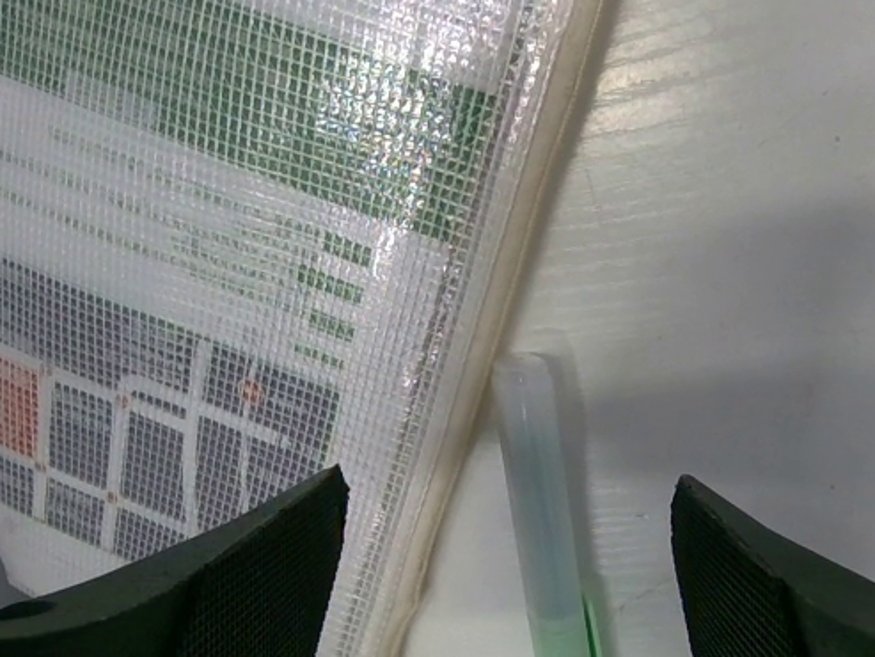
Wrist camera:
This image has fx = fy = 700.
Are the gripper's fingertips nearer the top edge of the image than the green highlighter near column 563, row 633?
yes
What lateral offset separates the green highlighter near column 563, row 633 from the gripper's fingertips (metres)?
right by 0.015 m
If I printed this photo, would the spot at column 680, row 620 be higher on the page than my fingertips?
no
